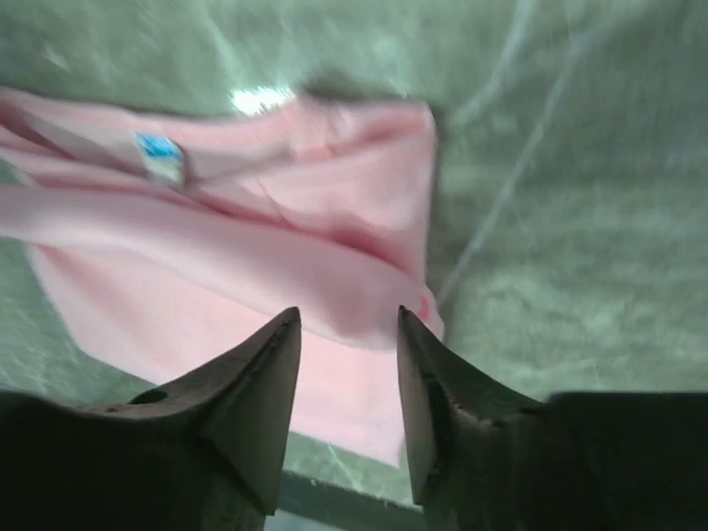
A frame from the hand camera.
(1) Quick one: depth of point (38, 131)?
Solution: 22.7 centimetres
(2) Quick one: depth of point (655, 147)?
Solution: 14.5 centimetres
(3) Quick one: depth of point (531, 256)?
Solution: 18.8 centimetres
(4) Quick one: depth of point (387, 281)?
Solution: 17.1 centimetres
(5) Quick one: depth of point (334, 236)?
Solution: 18.7 centimetres
